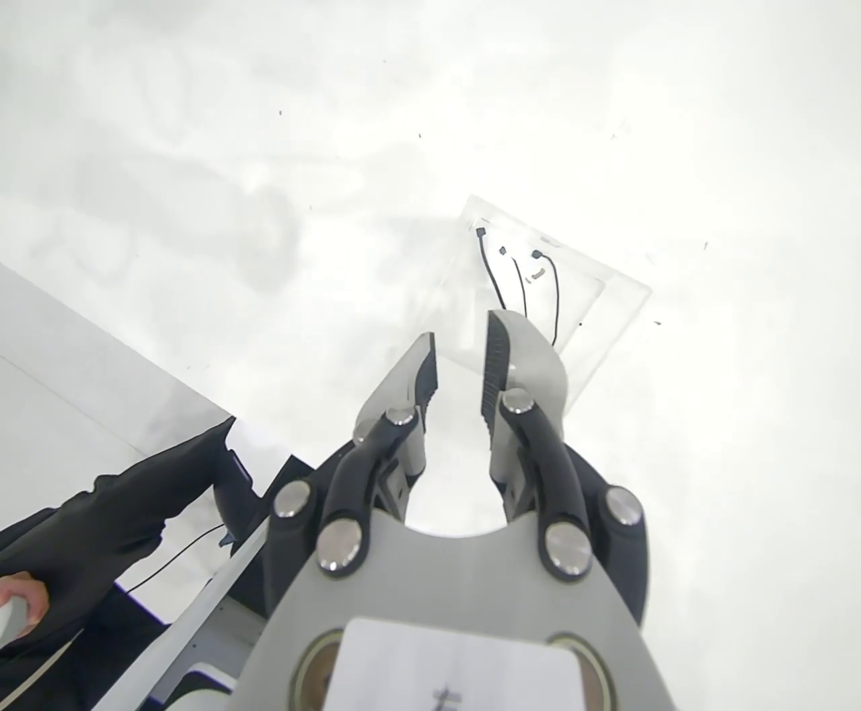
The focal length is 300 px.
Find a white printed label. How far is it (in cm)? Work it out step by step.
Position in the image: (390, 665)
Opposite edges: (335, 664), (578, 664)
Apparent span = 578 − 335 = 243 px
Real span ≈ 3.6 cm
Distance from the camera = focal length × real span ÷ apparent span = 300 × 3.6 ÷ 243 = 4.4 cm
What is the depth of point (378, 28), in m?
0.15
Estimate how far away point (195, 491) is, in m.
0.64
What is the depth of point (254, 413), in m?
0.22
